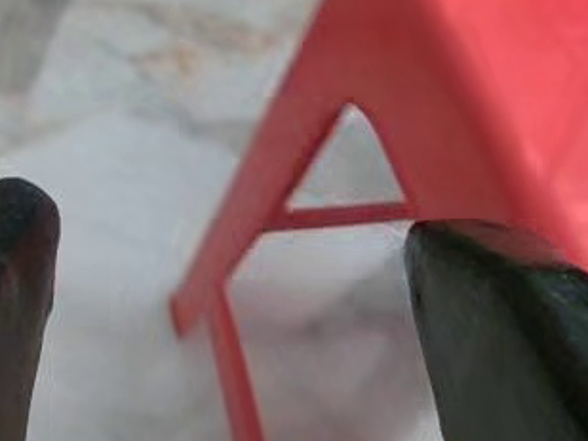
Question: Kindly provide the distance between the surface at (252, 38) and the surface at (82, 21).
Answer: 0.195 m.

Question: quick q: the surface at (343, 303) farther from cam than the surface at (252, 38)?
Answer: No.

Question: Find the distance between the surface at (177, 135) and the camera.
Answer: 0.794 m.

Question: Measured from the camera, is the surface at (246, 248) farther than the surface at (82, 21)?
Answer: No.

Question: Work out whether the surface at (556, 27) or the surface at (210, 111) is the more distant one.
Answer: The surface at (210, 111).

